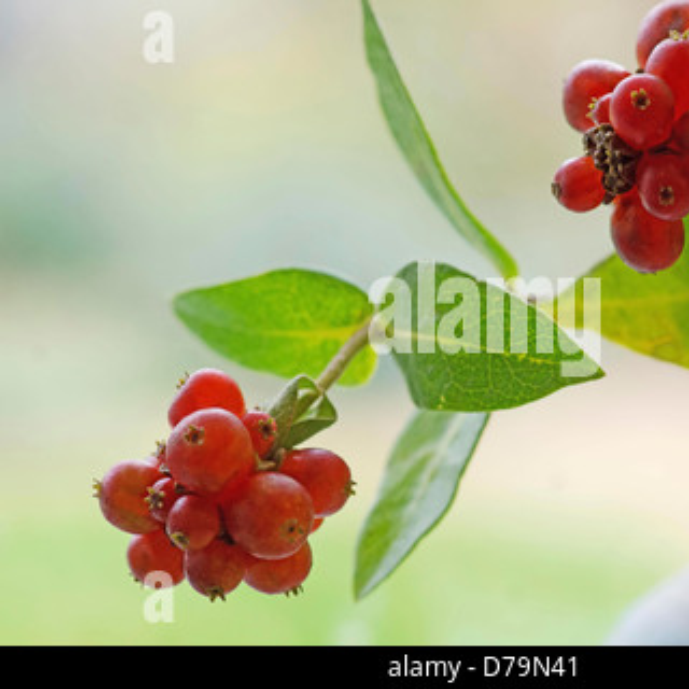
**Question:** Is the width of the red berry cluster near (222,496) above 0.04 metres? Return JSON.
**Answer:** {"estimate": false}

